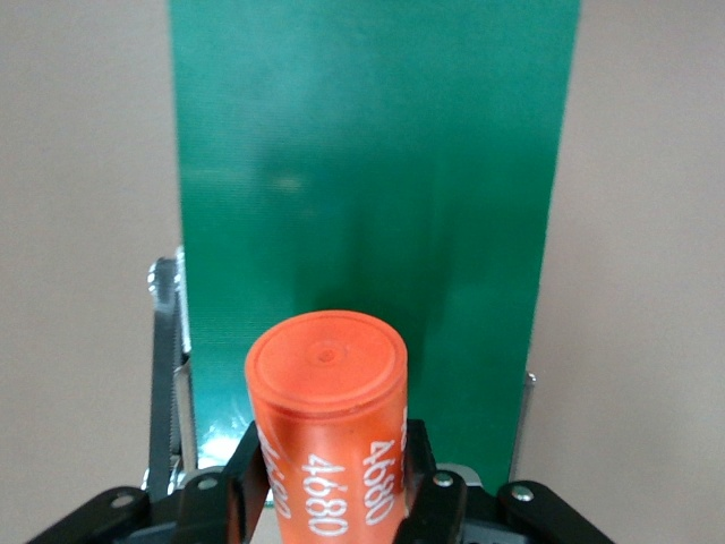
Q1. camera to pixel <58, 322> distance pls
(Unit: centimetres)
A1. 25.4 cm, roughly.

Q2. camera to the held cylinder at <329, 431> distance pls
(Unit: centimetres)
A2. 10.7 cm, roughly.

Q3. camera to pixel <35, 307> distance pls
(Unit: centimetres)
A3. 25.2 cm, roughly.

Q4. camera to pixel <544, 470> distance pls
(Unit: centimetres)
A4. 29.6 cm, roughly.

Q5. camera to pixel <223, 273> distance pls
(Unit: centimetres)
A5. 18.2 cm, roughly.

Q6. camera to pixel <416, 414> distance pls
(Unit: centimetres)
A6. 20.4 cm, roughly.

